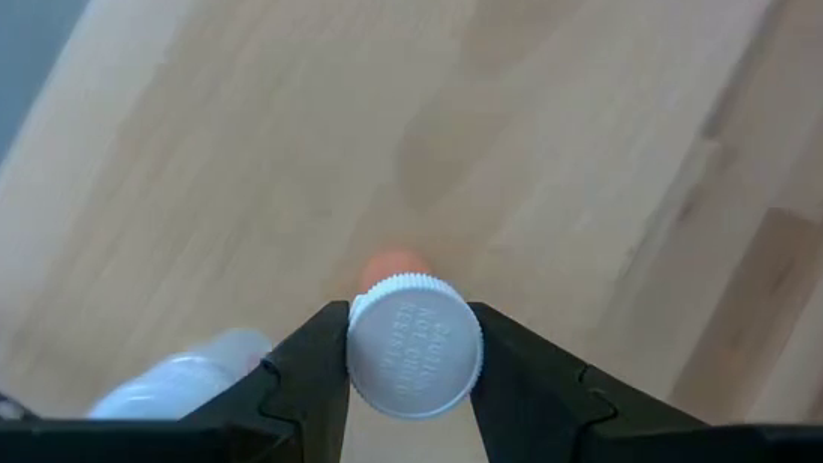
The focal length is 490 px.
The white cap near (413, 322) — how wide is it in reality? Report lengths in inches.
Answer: about 1.0 inches
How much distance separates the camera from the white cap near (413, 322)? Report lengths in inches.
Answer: about 3.5 inches
